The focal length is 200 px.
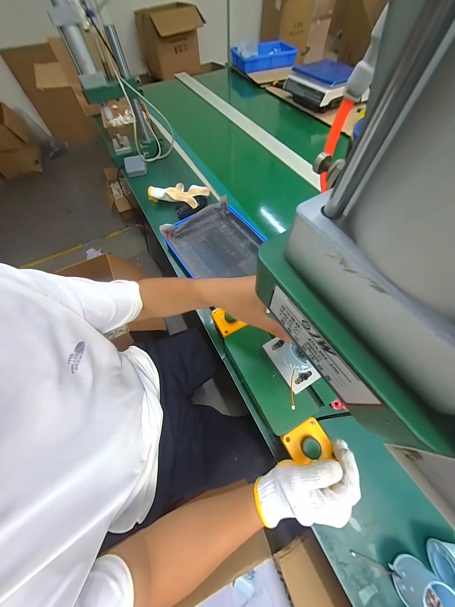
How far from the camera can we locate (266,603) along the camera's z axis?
0.583m

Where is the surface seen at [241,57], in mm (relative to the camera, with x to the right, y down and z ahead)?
(81, -1443, 1145)

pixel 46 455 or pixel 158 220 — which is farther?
pixel 158 220

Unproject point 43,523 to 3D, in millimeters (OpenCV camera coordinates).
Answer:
(-187, 224, 198)

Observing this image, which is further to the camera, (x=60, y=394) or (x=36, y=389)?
(x=60, y=394)

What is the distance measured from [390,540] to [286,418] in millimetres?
242

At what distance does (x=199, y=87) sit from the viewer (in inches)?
46.17

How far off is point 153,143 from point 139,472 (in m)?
1.112

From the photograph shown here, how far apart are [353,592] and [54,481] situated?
0.445 metres

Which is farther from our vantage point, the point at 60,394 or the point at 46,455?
the point at 60,394

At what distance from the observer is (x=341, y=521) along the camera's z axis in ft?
0.861

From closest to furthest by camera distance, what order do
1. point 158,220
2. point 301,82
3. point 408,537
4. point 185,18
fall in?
point 408,537, point 158,220, point 301,82, point 185,18

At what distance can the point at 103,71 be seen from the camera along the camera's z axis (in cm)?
64.0

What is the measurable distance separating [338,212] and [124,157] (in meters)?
0.979

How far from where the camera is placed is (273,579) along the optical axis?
1.992 feet

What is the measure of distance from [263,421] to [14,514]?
0.338 metres

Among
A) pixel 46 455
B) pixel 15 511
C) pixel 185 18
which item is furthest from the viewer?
pixel 185 18

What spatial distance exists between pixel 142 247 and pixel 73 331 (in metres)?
1.471

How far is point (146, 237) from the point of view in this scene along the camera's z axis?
5.204 feet

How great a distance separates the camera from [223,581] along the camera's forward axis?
0.480 m

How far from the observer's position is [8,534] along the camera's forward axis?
0.566 ft

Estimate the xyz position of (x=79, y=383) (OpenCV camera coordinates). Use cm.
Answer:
(-23.0, 12.4, 30.4)

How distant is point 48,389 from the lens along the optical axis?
237mm
